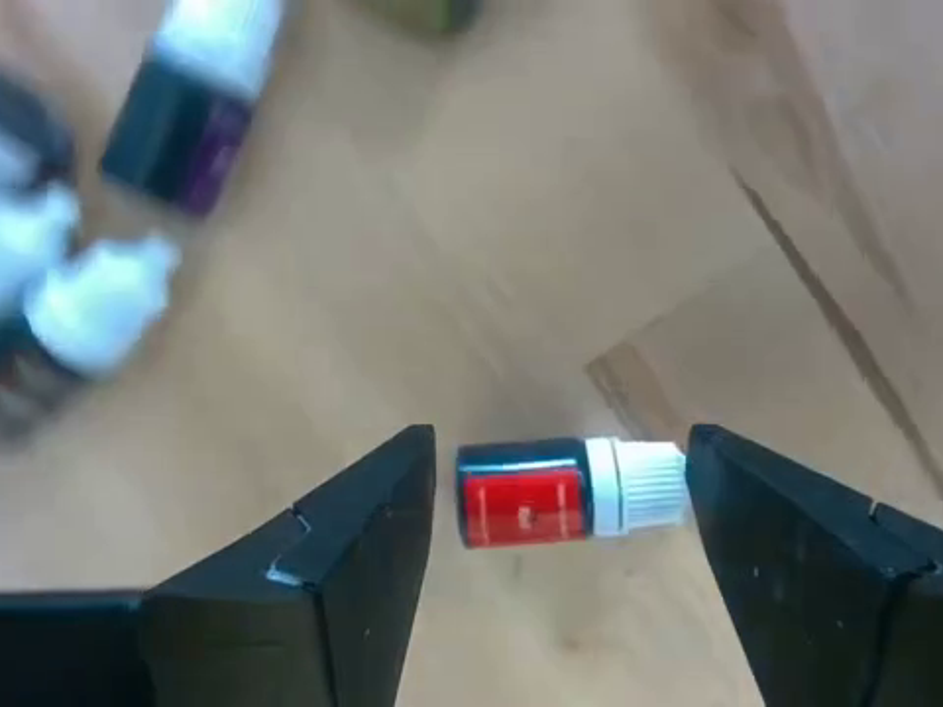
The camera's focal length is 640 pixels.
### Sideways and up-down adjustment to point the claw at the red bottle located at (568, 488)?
0.001 m left, 0.007 m down.

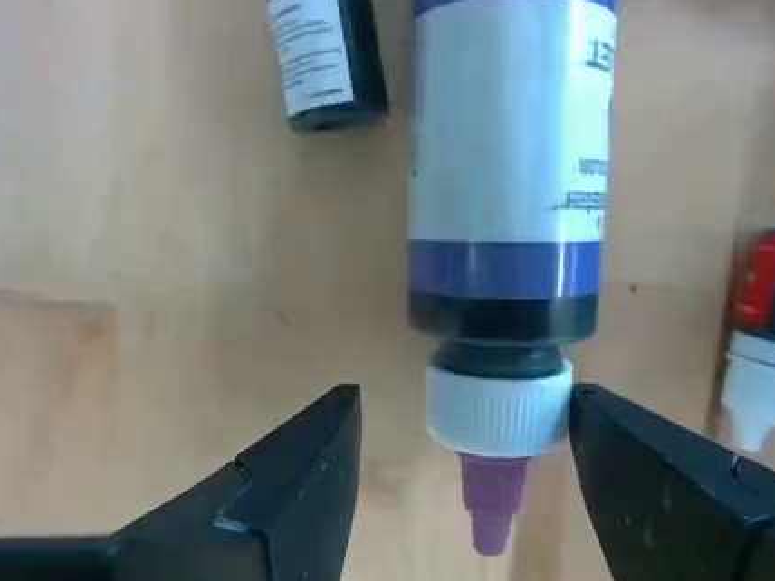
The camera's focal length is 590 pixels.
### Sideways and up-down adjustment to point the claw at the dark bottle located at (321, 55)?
0.030 m left, 0.063 m up.

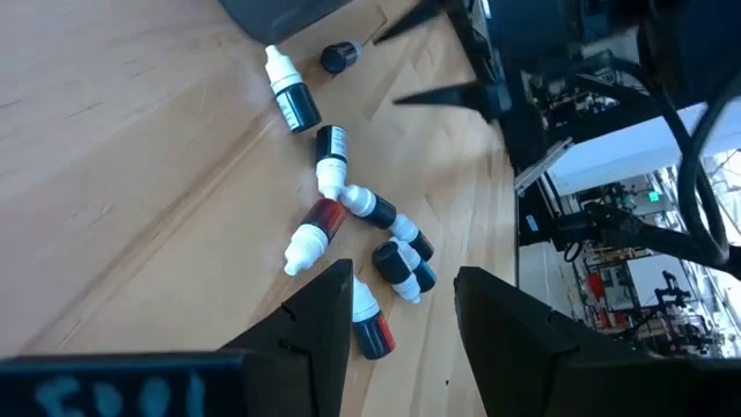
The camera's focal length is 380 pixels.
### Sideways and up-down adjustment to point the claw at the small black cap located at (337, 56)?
0.035 m left, 0.068 m up.

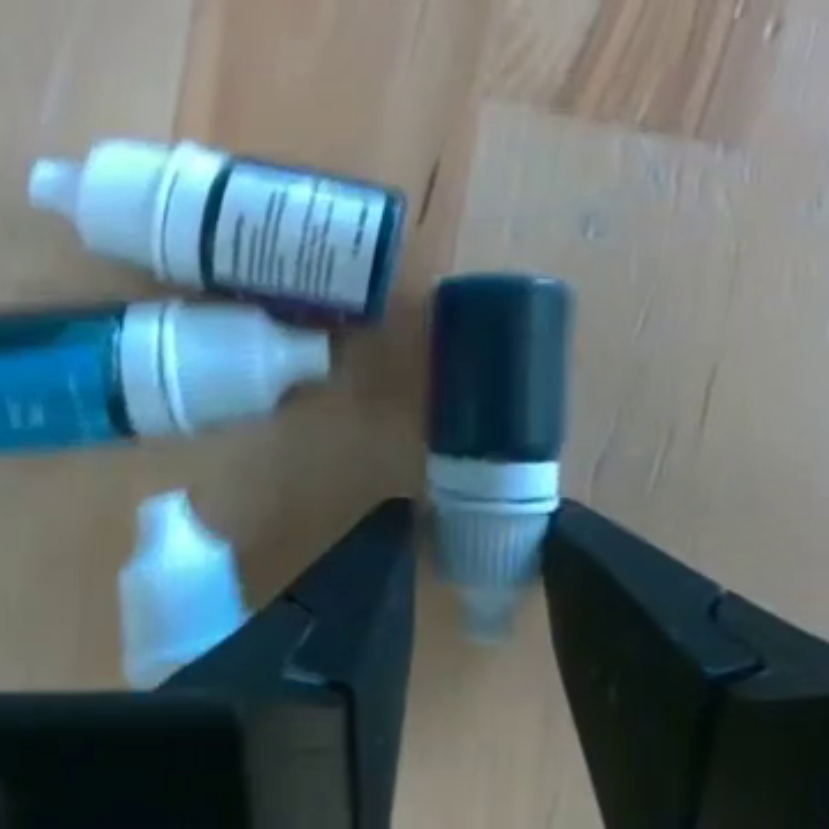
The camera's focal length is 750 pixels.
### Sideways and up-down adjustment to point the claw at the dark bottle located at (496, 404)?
0.001 m left, 0.023 m up.

